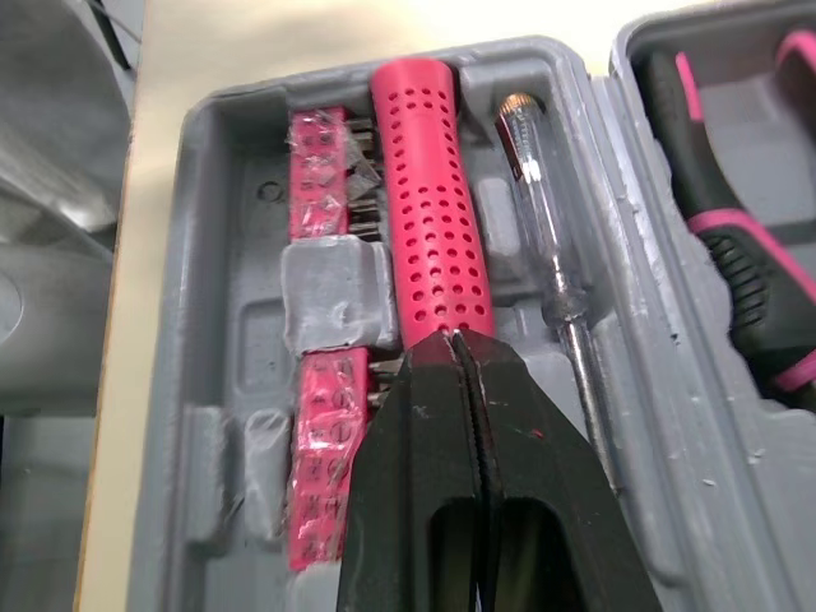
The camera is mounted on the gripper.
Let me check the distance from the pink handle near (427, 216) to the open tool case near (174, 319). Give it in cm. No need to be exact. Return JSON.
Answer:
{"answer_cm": 7}
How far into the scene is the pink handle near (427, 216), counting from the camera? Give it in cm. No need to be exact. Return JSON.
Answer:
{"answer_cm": 12}
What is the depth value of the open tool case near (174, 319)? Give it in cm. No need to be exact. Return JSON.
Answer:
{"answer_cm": 13}
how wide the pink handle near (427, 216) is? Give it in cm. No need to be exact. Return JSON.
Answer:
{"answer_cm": 2}
